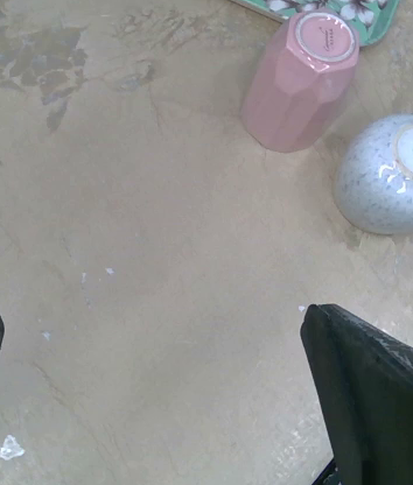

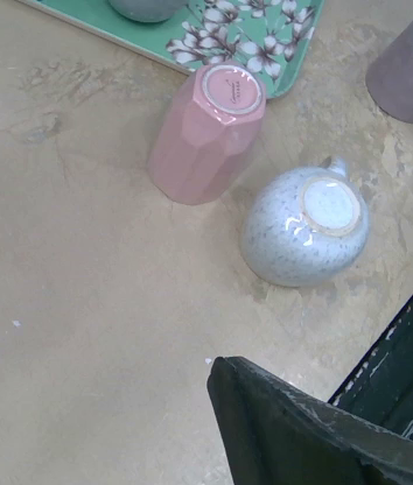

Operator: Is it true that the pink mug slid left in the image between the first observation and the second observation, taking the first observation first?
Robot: Yes.
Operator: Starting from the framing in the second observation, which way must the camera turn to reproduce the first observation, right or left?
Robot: Left.
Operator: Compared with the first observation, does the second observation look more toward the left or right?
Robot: Right.
